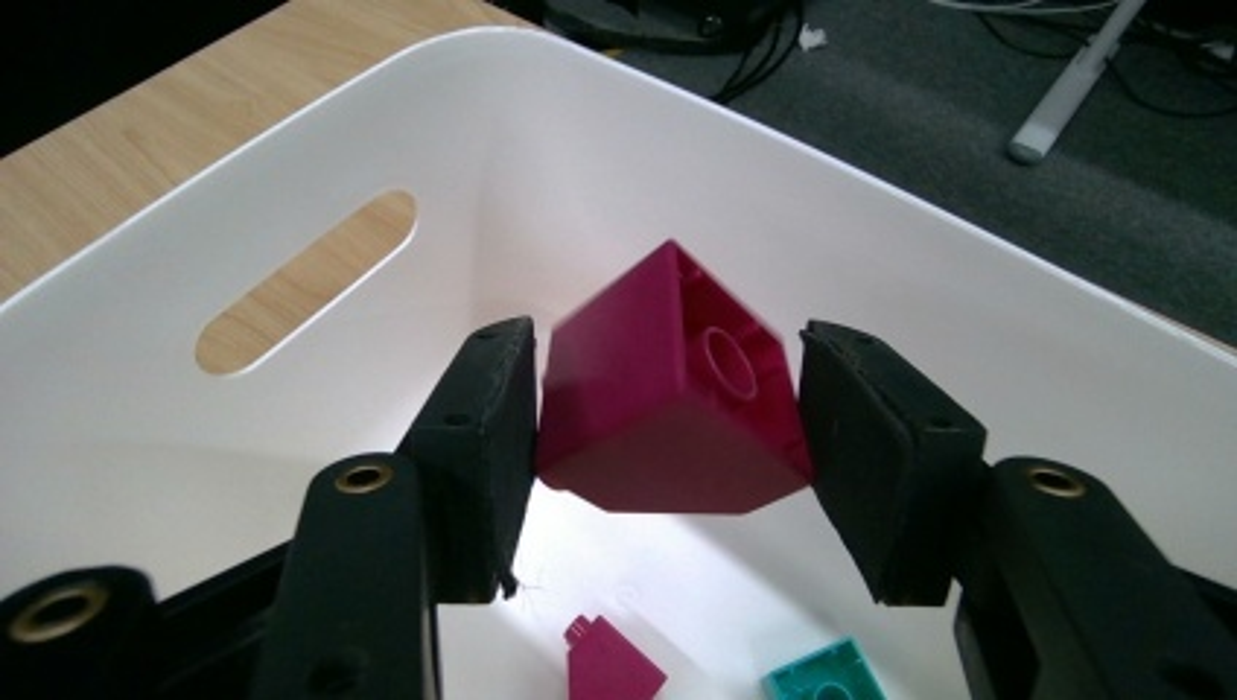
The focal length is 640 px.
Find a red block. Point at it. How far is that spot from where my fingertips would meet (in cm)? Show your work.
Where the fingertips would meet: pixel (667, 386), depth ≈ 11.2 cm
Red block: pixel (611, 672), depth ≈ 22.0 cm
Ahead = object depth − fingertip depth = 22.0 − 11.2 = 10.8 cm
Right of the fingertips ≈ -1.1 cm
Down from the fingertips ≈ 10.6 cm
Total distance = √(ahead² + right² + down²) = √(10.8² + (-1.1)² + 10.6²) = 15.2 cm
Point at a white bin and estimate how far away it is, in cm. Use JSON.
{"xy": [564, 164], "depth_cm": 21.8}
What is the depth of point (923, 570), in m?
0.077
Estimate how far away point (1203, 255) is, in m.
1.188
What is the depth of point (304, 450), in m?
0.230
